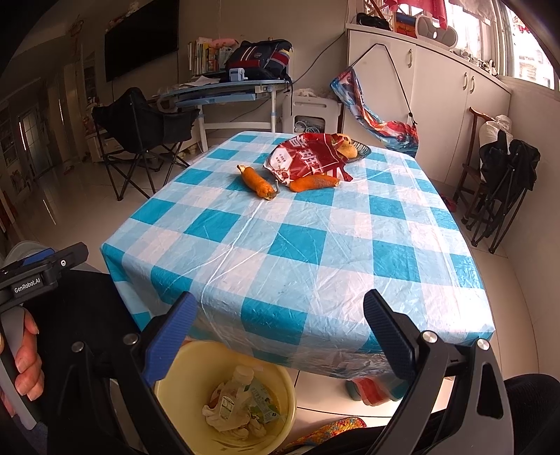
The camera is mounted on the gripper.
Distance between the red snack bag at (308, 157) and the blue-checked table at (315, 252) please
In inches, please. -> 7.0 in.
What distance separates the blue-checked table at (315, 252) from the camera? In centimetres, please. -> 22.2 cm.
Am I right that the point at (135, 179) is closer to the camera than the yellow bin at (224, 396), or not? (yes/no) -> No.
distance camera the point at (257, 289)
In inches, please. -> 7.3 in.
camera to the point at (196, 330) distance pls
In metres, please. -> 0.258 m.
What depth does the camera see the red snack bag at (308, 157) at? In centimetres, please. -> 32.8 cm.
